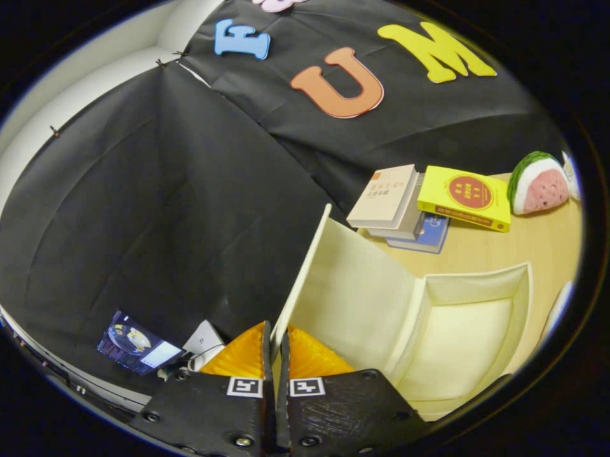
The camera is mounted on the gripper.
Q: How far is the small lit screen located at (138, 343) from where the picture was taken? Don't use digits.
A: Forty-three centimetres
Q: Of the spot at pixel (260, 265) and the spot at pixel (337, 125), is the latter farther from the camera? Yes or no?
A: No
Q: What's the camera depth reading for the spot at pixel (261, 229)? Don't use digits.
A: Ninety centimetres
